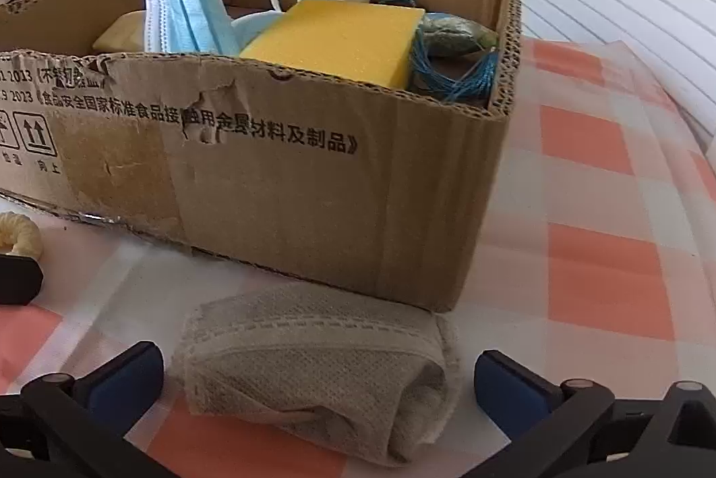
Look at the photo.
Q1. Using the box at (x=356, y=187) as the origin, is the grey cloth at (x=361, y=376) up or down along the image's vertical axis?
A1. down

Q2. Look at the box at (x=356, y=187). Is the yellow sponge farther from the camera than that, or closer?
A2. farther

Q3. vertically in the picture, does the yellow sponge go down or up to reach the grey cloth at (x=361, y=376)?
A3. down

Q4. which direction in depth does the yellow sponge travel to get to the grey cloth at (x=361, y=376): farther from the camera or closer to it?
A4. closer

